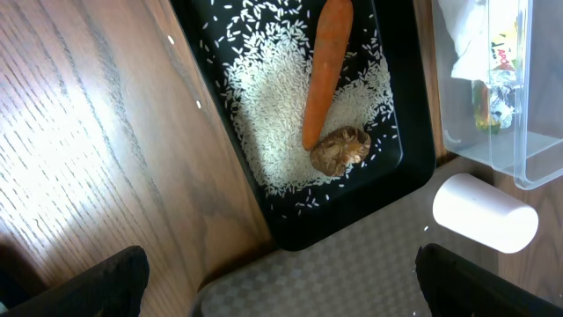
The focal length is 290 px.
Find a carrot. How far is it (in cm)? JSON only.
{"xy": [337, 14], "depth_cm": 23.4}
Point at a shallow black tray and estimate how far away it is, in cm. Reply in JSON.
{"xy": [399, 172], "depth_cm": 32.9}
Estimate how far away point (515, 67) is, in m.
0.237
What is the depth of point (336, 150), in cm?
27.3
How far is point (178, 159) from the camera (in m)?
0.257
